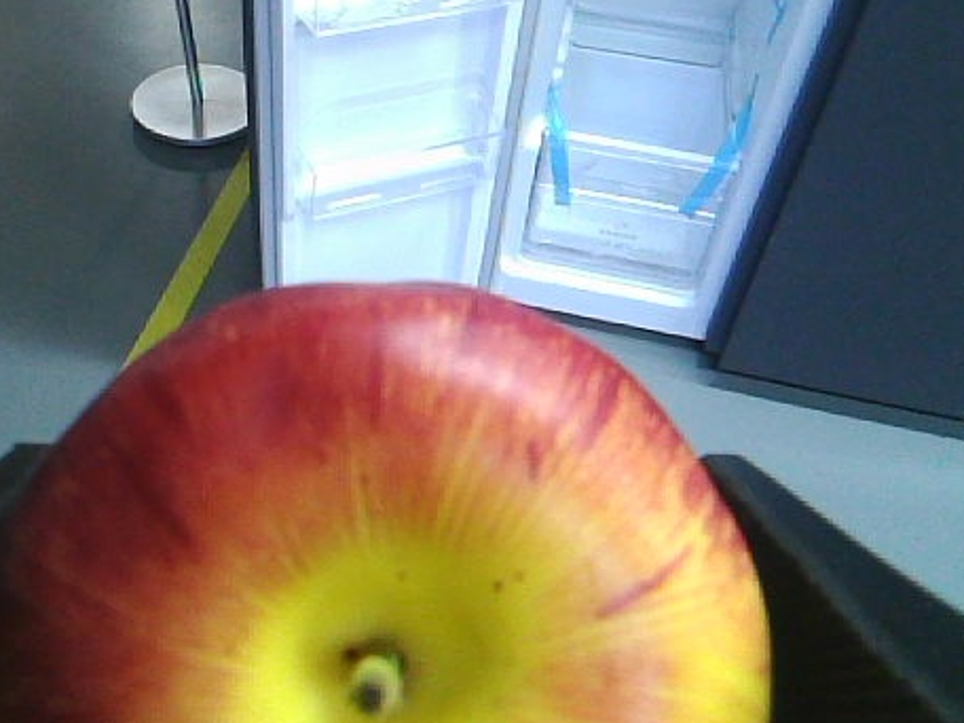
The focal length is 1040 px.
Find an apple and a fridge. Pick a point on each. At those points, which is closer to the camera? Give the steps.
Apple: at (375, 542), depth ≈ 8.6 cm
Fridge: at (540, 34), depth ≈ 138.2 cm
Compare the depths: 8.6 < 138.2
Closer: apple
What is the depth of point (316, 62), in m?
1.241
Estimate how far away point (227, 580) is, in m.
0.084
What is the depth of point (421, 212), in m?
1.503
